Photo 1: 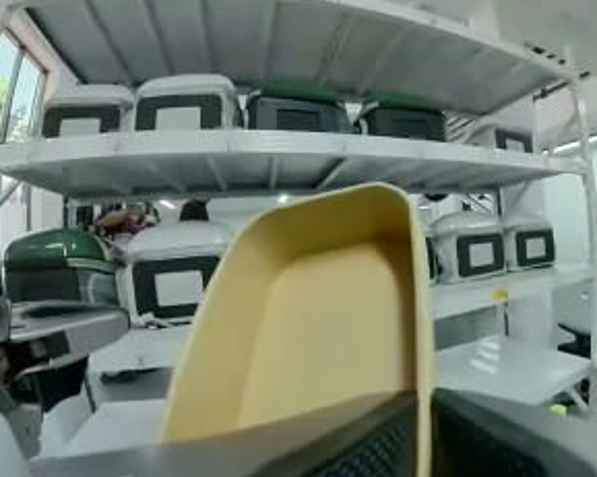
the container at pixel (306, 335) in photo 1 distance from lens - 16 centimeters
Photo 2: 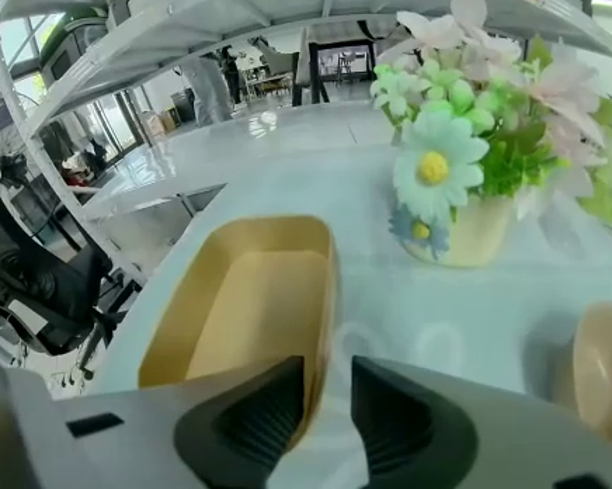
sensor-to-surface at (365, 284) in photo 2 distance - 18 centimeters
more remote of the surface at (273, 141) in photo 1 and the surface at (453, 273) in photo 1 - the surface at (453, 273) in photo 1
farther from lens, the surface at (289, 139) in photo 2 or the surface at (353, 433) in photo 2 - the surface at (289, 139) in photo 2
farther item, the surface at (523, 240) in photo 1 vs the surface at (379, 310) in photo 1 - the surface at (523, 240) in photo 1
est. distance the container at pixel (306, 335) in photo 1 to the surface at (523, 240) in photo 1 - 115 centimeters
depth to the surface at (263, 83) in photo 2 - 391 centimeters
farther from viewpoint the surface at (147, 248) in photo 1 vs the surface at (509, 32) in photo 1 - the surface at (509, 32) in photo 1
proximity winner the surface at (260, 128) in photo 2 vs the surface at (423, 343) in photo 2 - the surface at (423, 343) in photo 2
